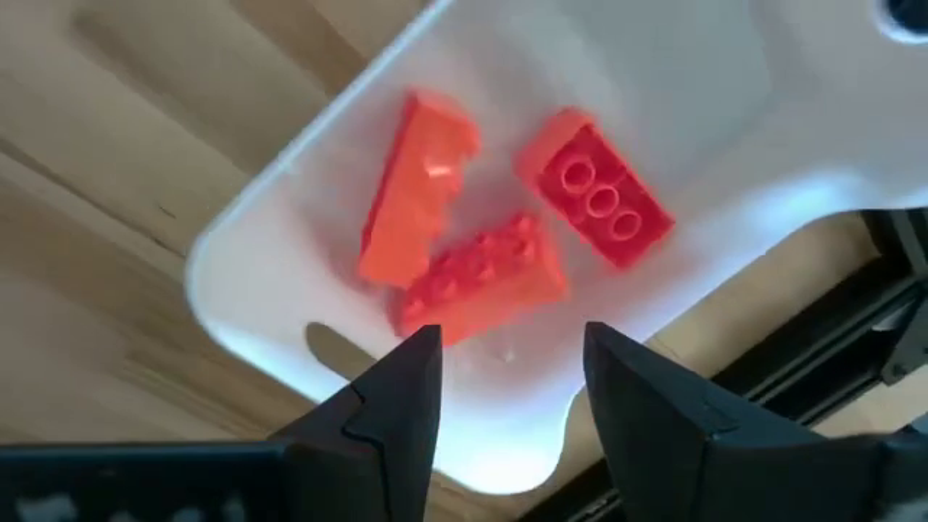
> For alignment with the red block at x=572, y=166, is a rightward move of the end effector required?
Yes.
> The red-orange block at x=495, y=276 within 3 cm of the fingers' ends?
No.
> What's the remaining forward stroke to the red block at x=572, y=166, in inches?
3.1
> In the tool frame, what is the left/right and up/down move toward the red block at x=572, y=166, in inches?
1.0 to the right, then 1.1 up
